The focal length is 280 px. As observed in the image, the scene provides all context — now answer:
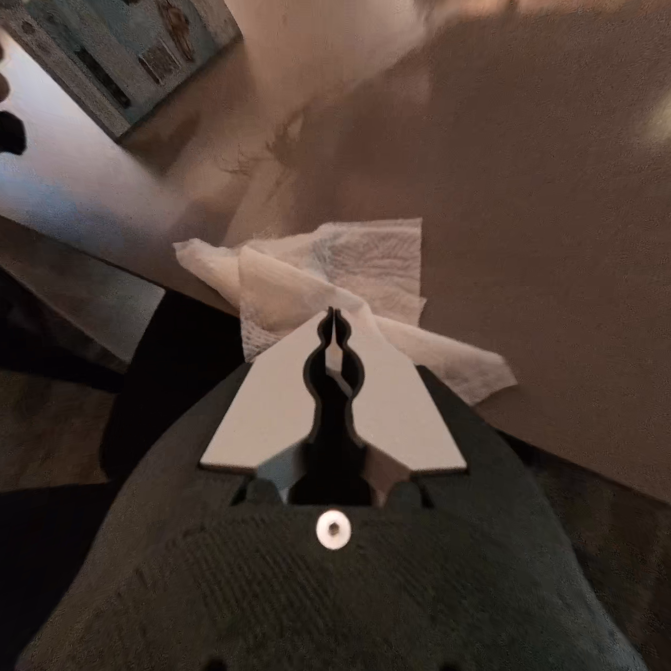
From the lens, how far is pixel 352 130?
8.76 inches

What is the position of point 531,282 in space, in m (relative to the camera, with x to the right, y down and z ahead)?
(0.118, -0.032, 0.170)

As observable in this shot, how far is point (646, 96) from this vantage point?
182 mm

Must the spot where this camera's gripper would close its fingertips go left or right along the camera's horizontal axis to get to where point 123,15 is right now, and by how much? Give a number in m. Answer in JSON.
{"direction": "left", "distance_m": 0.180}

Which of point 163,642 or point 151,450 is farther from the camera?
point 151,450

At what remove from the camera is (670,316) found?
152 millimetres

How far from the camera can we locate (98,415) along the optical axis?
101.7 cm

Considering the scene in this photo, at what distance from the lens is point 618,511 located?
68.5 centimetres

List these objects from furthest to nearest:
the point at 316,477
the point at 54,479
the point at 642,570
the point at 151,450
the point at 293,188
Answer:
the point at 54,479 → the point at 642,570 → the point at 316,477 → the point at 293,188 → the point at 151,450

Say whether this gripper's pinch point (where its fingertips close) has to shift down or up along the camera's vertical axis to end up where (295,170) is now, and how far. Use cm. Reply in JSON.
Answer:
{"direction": "up", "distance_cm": 11.7}

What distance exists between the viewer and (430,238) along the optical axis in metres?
0.189

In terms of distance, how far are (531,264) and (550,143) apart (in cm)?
8.9

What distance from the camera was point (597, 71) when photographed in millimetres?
193

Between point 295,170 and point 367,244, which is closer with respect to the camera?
point 367,244

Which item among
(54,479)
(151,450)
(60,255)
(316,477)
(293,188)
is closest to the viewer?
(151,450)

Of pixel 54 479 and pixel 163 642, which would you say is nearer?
pixel 163 642

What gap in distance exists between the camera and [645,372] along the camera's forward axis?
0.486ft

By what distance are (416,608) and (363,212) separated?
0.680ft

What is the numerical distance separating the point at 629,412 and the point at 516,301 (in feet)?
0.255

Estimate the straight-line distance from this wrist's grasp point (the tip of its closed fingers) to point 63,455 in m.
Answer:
1.365

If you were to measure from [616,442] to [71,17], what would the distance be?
0.481 meters

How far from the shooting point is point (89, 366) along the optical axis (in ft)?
1.238

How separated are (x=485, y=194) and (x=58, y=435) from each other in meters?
1.465

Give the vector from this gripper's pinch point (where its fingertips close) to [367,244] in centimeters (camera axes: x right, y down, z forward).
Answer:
(2.2, -4.9, 4.3)

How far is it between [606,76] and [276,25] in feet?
0.916

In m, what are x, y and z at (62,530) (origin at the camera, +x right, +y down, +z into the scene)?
(-0.272, 0.195, 0.281)

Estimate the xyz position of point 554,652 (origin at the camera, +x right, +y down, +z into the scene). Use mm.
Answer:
(30, 43, 38)
